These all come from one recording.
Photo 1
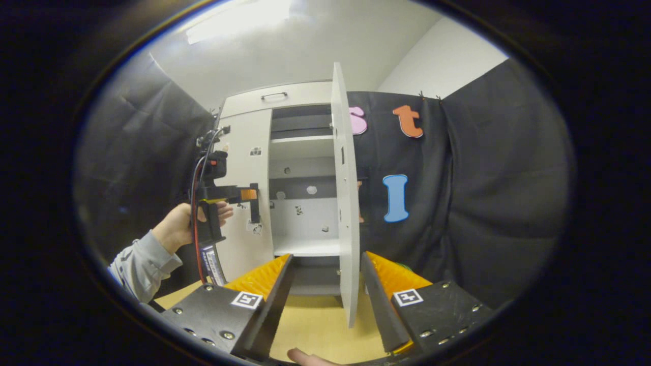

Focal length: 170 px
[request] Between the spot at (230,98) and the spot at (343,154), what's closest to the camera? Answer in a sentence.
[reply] In the comparison between the spot at (230,98) and the spot at (343,154), the closer to the camera is the spot at (343,154).
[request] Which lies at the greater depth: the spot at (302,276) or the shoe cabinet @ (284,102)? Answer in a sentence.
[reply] Of the spot at (302,276) and the shoe cabinet @ (284,102), the more remote from the camera is the spot at (302,276).
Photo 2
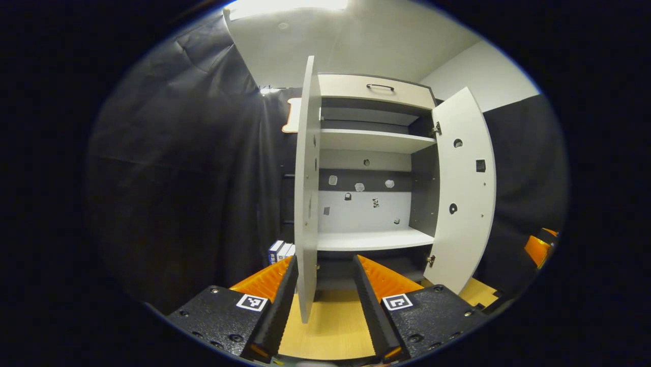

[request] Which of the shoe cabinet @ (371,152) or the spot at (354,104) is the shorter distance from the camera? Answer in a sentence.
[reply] Between the shoe cabinet @ (371,152) and the spot at (354,104), the one more in the foreground is the spot at (354,104).
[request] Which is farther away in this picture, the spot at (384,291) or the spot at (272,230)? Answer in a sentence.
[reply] As for the spot at (384,291) and the spot at (272,230), the farther away is the spot at (272,230).
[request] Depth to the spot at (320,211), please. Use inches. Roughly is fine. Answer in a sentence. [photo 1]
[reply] The distance between the lens and the spot at (320,211) is 32 inches.
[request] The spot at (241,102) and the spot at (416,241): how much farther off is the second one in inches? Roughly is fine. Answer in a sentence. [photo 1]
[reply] Measured from the camera, the spot at (416,241) sits behind the spot at (241,102) by 14 inches.
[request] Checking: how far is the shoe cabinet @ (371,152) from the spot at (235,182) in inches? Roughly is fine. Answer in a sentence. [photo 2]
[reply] Between the shoe cabinet @ (371,152) and the spot at (235,182), the distance is 28 inches.
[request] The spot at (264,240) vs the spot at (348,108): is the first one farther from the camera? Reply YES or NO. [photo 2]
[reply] YES
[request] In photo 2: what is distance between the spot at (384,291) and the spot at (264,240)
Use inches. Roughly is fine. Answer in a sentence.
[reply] Between the spot at (384,291) and the spot at (264,240), the distance is 39 inches.
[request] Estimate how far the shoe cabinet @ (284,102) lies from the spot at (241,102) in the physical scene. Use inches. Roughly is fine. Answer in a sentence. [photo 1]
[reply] A string stretched from the spot at (241,102) to the shoe cabinet @ (284,102) would measure 8 inches.
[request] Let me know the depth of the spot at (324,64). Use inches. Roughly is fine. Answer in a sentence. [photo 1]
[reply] The distance from the camera to the spot at (324,64) is 60 inches.
